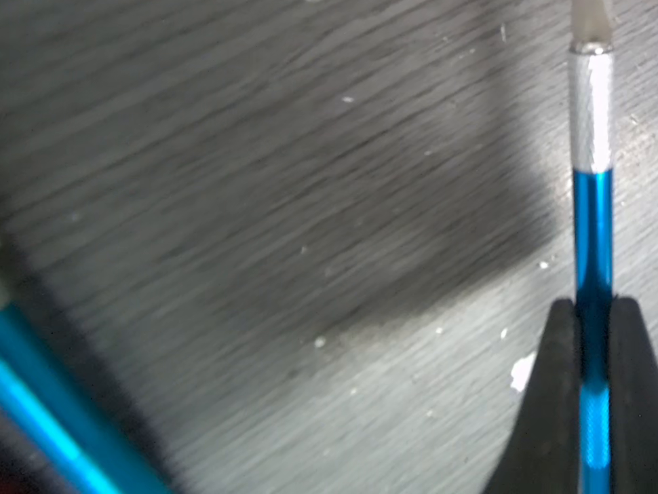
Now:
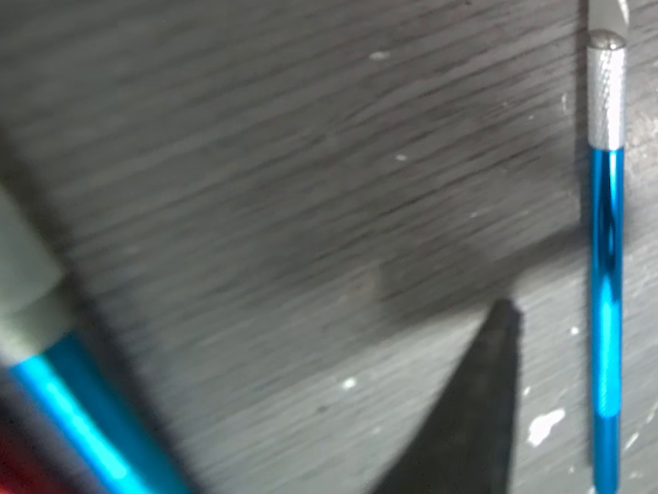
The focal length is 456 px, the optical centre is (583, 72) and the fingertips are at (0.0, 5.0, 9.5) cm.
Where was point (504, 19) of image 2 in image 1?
out of view
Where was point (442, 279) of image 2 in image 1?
[403, 222]
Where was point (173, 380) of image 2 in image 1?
[131, 356]
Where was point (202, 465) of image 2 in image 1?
[170, 448]
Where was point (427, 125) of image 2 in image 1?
[370, 64]
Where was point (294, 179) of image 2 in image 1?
[239, 129]
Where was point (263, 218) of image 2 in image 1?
[211, 172]
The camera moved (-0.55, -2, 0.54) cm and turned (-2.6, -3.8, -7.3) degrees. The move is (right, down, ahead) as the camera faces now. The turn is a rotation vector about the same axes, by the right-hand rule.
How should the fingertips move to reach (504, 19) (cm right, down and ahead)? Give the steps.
Match in image 1: out of view, so can't triangulate
Depth by eye ≈ 8.6 cm
Right of the camera = (x - centre x) * depth / focal length = (504 - 583) * 8.6 / 456 = -1.5 cm
Down from the camera = (y - centre y) * depth / focal length = (19 - 72) * 8.6 / 456 = -1.0 cm
From the fingertips = (right, down, depth) - fingertips = (-1.5, -1.0, 8.6) - (0.0, 5.0, 9.5) = (-1.5, -6.0, -0.9) cm
If I closed now, would that point be between the fingertips? no
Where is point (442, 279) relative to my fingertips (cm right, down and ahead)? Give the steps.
Match in image 1: (403, 222)
Lens distortion: small
With the camera's turn undone = (403, 222) rotated by (2.6, 3.8, 7.3) degrees = (424, 175)
Parallax in y = 175 - 279 = -104 px
Pixels from centre = 175 - 72 = 103 px
Depth = (focal length * move down - pixels from centre * move ahead) / parallax = (456 * (-2) - 103 * 0.54) / (-104) = (-912 - 55.62) / (-104) = -967.62 / (-104) = 9.3 cm
Right of the camera ≈ -2.9 cm
Down from the camera ≈ 4.0 cm
From the fingertips = (right, down, depth) - fingertips = (-2.9, 4.0, 9.3) - (0.0, 5.0, 9.5) = (-2.9, -1.0, -0.2) cm
If I closed now, would that point be between the fingertips? maybe
